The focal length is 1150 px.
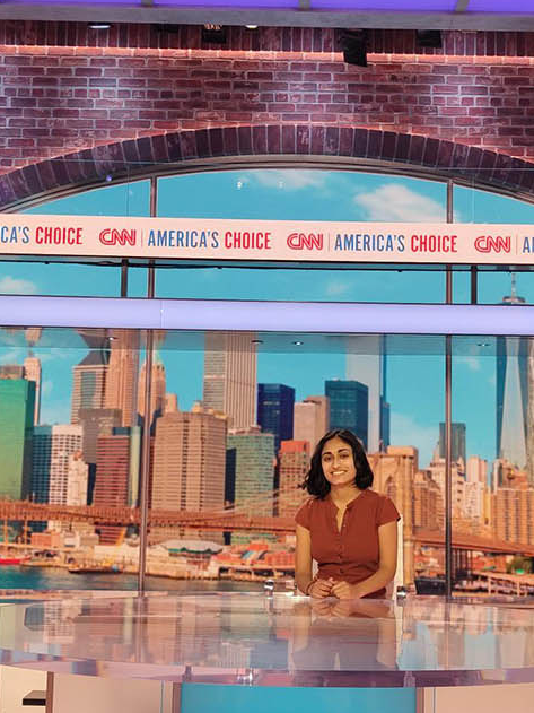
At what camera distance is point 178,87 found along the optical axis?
6.97m

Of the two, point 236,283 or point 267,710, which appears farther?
point 236,283

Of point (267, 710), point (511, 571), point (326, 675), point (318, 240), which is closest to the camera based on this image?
point (326, 675)

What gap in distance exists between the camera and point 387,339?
22.3 feet

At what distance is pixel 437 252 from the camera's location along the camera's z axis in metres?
5.58

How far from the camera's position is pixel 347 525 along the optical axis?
4076mm

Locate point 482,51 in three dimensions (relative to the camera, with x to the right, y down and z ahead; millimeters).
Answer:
(1302, -1839, 6940)

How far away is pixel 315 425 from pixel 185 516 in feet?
3.08

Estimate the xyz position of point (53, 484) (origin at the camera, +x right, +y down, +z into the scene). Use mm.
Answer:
(-1255, 752, 6844)

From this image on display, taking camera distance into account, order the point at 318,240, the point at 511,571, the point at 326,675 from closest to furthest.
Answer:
the point at 326,675 → the point at 318,240 → the point at 511,571

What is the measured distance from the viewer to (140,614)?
10.6 feet

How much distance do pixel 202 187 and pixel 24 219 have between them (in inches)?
63.0

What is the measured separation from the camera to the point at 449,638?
8.53 ft

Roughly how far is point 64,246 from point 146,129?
60.9 inches

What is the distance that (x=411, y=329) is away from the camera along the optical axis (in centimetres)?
595

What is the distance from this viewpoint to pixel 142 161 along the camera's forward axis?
6934mm

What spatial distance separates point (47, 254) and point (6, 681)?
6.86 ft

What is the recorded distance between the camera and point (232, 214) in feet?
23.0

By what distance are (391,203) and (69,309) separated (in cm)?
216

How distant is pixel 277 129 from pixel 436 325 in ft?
5.76

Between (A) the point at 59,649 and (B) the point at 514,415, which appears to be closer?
(A) the point at 59,649

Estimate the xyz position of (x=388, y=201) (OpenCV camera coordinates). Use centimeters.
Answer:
(75, -94, 704)

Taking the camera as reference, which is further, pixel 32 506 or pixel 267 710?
pixel 32 506
